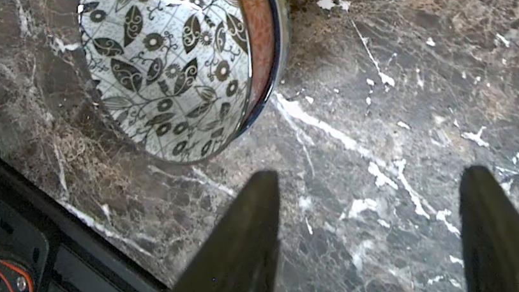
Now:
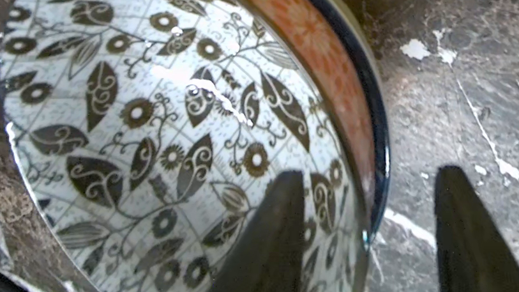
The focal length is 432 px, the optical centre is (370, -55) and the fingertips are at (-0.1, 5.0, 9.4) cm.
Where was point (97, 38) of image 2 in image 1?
out of view
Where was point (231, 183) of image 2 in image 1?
[207, 86]
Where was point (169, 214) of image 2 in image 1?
[168, 101]
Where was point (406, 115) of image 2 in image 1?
[323, 48]
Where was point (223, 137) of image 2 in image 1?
[204, 59]
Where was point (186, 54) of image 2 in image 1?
[183, 6]
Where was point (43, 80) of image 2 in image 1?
[102, 8]
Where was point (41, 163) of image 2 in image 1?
[97, 58]
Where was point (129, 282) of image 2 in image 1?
[141, 130]
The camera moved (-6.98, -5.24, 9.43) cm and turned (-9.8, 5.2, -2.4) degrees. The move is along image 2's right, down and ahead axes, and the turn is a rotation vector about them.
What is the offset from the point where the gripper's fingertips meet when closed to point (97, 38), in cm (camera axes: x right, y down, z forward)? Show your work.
Same point in image 1: out of view, so can't triangulate
Depth ≈ 14.1 cm
Right of the camera = (x - centre x) * depth / focal length = (97 - 370) * 14.1 / 432 = -8.9 cm
Down from the camera = (y - centre y) * depth / focal length = (38 - (-55)) * 14.1 / 432 = 3.0 cm
From the fingertips = (right, down, depth) - fingertips = (-8.9, 3.0, 14.1) - (-0.1, 5.0, 9.4) = (-8.8, -2.0, 4.7) cm
Between the fingers? no
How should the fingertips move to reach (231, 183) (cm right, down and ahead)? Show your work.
Same point in image 1: (207, 86)
Lens distortion: small
Without the rotation = (207, 86) rotated by (9.8, -5.2, 2.4) degrees = (164, 4)
Parallax in y = 4 - 183 = -179 px
Pixels from centre = 4 - (-55) = 59 px
Depth = (focal length * move down - pixels from centre * move ahead) / parallax = (432 * (-5.24) - 59 * 9.43) / (-179) = (-2263.68 - 556.37) / (-179) = -2820.05 / (-179) = 15.8 cm
Right of the camera ≈ -5.1 cm
Down from the camera ≈ 8.2 cm
From the fingertips = (right, down, depth) - fingertips = (-5.1, 8.2, 15.8) - (-0.1, 5.0, 9.4) = (-5.0, 3.2, 6.4) cm
Between the fingers? no
